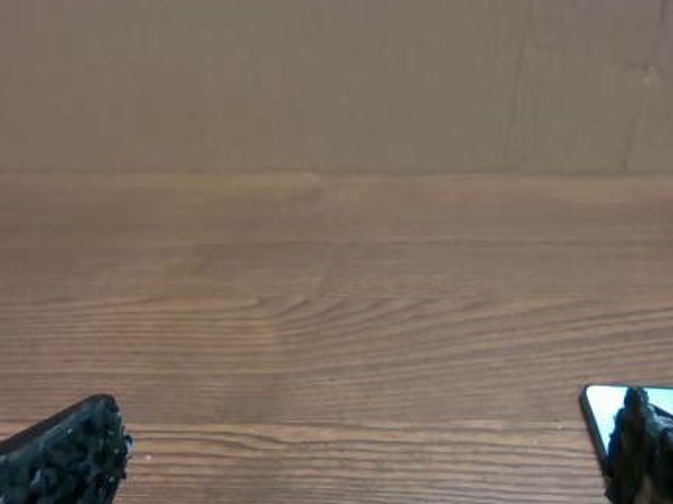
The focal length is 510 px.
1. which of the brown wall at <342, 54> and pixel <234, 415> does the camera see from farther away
the brown wall at <342, 54>
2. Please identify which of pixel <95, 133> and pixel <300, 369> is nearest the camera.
pixel <300, 369>
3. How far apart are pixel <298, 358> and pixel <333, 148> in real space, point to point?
approximately 32.1 centimetres
